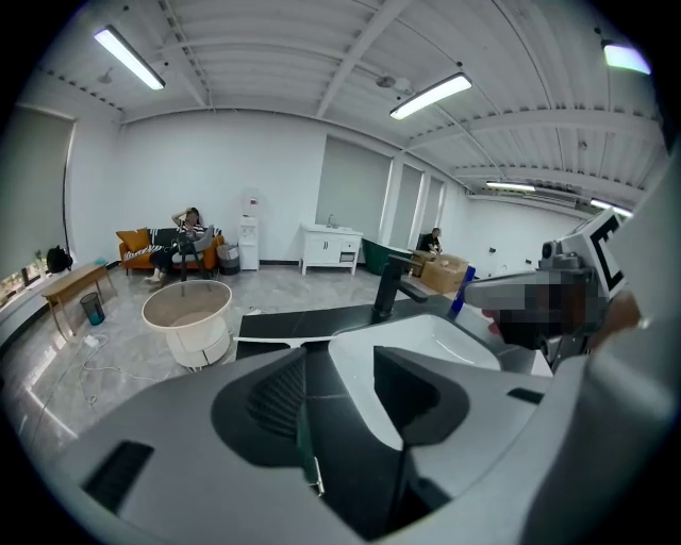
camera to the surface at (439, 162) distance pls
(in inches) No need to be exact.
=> Roughly 118 in.
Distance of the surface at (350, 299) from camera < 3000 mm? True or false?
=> True.
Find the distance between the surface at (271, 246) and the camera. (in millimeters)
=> Roughly 2642 mm.
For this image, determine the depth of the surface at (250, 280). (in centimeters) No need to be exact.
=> Roughly 207 cm.
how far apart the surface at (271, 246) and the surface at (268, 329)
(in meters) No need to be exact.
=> Roughly 2.61 m.
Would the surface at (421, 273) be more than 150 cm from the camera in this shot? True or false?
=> True.
